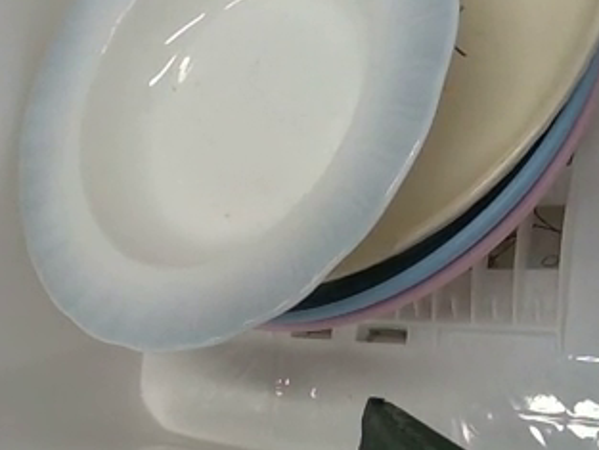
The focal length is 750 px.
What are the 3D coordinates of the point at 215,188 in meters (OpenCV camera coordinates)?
(-0.030, -0.013, 0.269)

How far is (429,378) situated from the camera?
0.963 ft

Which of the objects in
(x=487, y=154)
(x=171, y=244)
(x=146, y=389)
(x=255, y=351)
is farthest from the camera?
(x=146, y=389)

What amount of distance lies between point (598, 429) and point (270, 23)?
0.18 m

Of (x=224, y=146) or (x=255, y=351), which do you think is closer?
(x=224, y=146)

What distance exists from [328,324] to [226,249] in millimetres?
42

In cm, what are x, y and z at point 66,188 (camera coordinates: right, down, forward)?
(-8.9, -1.4, 28.1)

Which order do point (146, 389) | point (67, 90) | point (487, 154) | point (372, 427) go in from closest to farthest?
1. point (372, 427)
2. point (487, 154)
3. point (67, 90)
4. point (146, 389)

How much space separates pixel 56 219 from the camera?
10.84 inches

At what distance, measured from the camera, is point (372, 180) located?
0.20m

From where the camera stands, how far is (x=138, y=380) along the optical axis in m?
0.36

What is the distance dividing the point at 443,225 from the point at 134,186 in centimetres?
11.9

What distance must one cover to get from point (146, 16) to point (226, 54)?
0.04m

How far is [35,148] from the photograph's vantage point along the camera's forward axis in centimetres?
29.4

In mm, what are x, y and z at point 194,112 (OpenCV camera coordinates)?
(-40, -41, 283)

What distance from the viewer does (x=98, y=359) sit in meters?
0.34

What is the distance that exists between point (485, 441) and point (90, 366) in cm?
17.0

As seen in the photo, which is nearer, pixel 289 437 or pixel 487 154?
pixel 487 154

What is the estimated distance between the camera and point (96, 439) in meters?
0.30

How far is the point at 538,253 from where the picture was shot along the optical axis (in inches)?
11.42

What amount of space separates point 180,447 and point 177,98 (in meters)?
0.15

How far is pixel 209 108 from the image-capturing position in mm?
280

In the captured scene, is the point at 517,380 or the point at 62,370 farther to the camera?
the point at 62,370
